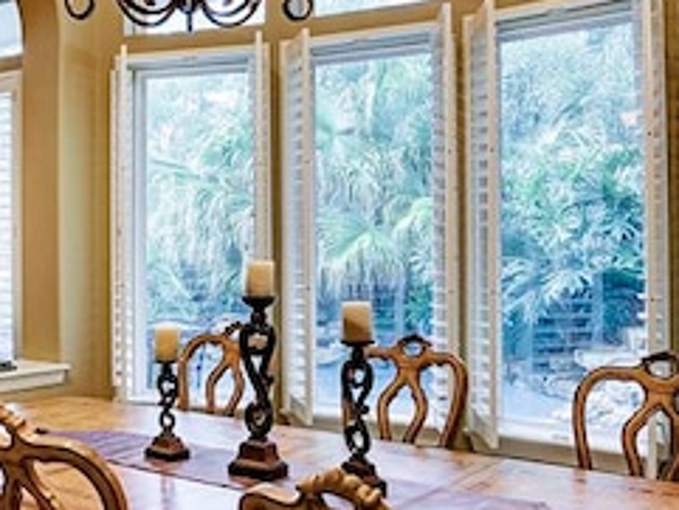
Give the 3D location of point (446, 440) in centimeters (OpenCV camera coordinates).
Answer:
(37, 65, 318)

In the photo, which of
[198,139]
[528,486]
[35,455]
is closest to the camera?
[35,455]

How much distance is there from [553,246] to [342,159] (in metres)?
1.13

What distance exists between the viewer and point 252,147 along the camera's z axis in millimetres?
4612

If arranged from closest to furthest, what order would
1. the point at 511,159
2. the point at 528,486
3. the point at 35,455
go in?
1. the point at 35,455
2. the point at 528,486
3. the point at 511,159

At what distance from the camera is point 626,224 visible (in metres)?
3.73

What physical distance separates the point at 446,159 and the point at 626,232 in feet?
2.72

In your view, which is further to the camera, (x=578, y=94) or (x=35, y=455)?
(x=578, y=94)

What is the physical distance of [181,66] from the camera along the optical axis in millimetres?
4826

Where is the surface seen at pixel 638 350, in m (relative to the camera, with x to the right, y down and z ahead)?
(1.20, 0.39, 3.69)

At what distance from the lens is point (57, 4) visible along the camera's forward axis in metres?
4.78

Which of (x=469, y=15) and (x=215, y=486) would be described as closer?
(x=215, y=486)

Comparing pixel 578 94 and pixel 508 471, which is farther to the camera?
pixel 578 94

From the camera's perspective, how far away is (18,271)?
515 centimetres

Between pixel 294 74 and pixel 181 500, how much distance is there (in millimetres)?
2611

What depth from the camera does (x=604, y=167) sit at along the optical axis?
3788 mm

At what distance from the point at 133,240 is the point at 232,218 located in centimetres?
61

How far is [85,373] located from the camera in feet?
16.3

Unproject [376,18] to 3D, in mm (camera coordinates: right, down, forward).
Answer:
(171, -1126, 4290)

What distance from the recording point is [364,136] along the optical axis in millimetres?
4391

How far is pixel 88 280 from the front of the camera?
499cm

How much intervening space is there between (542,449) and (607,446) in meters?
0.28

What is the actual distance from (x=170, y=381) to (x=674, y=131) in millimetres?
2197
